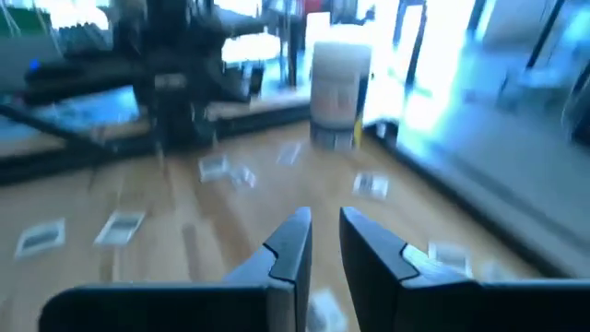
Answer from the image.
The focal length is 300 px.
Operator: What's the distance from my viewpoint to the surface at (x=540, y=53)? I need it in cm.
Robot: 311.1 cm
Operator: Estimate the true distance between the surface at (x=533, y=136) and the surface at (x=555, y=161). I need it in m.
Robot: 0.387 m
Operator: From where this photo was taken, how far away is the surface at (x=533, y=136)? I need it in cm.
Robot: 267.9 cm
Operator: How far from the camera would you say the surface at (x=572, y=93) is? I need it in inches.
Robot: 108.9 in
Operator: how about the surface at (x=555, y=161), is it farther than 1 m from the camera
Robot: Yes
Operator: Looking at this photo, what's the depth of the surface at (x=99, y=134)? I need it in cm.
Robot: 61.2 cm
